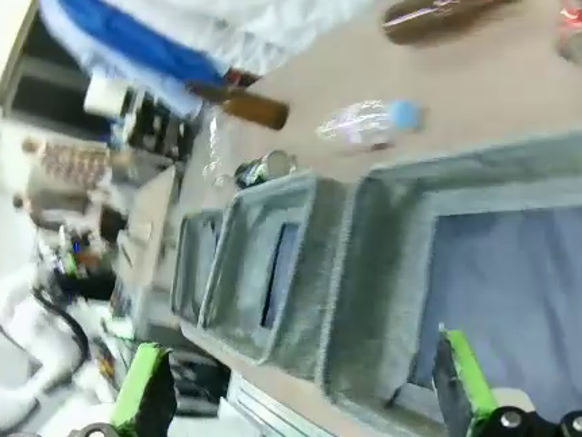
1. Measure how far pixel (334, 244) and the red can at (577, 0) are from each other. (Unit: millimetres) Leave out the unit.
340
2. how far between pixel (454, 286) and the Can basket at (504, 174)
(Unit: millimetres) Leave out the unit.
113
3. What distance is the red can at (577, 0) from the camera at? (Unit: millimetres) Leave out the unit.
315
